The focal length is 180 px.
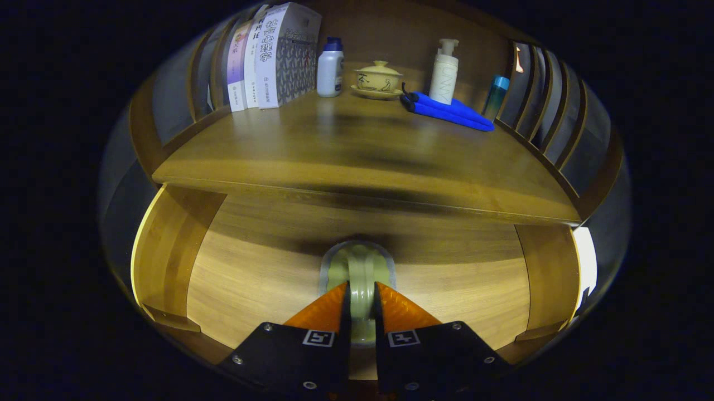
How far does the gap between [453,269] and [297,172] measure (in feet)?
0.667

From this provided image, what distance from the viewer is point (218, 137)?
143 mm

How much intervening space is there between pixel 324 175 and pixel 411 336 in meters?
0.114

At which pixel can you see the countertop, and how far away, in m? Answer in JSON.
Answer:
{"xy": [357, 156], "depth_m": 0.129}

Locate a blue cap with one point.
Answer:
[334, 44]

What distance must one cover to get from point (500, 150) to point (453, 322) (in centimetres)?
23.9

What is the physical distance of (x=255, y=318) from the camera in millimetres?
132

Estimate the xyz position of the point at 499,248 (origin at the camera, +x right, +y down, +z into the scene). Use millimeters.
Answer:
(207, 70, 210)

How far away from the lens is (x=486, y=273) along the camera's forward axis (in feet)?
0.607

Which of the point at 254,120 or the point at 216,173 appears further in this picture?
the point at 254,120

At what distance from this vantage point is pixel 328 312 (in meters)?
0.094

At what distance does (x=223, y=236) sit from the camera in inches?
7.35

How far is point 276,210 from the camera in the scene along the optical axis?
22.4 cm

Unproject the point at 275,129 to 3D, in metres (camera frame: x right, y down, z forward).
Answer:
(-0.086, -0.090, 0.153)

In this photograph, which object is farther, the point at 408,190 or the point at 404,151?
the point at 404,151

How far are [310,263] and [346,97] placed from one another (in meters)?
0.279

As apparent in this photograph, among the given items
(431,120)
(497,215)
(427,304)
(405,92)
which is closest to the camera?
(497,215)

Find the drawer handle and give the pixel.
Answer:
(361, 267)

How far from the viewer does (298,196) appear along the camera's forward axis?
107mm

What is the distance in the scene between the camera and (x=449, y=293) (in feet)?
0.552
